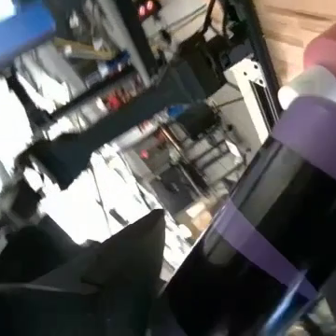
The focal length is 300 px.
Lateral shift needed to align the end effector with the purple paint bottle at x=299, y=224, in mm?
12 mm right

